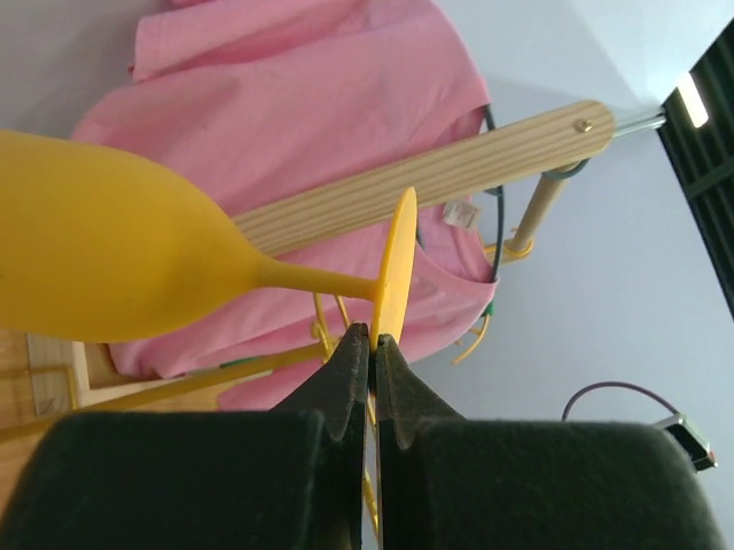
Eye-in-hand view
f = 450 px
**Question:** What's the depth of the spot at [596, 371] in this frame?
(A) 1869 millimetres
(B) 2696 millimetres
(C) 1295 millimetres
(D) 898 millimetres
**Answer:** D

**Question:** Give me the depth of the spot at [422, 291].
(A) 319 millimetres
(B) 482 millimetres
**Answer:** B

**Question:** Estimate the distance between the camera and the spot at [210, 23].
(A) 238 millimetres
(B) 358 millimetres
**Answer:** B

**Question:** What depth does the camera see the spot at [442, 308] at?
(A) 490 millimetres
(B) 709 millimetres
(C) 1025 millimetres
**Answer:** A

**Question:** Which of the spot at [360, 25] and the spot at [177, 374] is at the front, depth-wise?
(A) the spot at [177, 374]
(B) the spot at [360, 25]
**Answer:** B

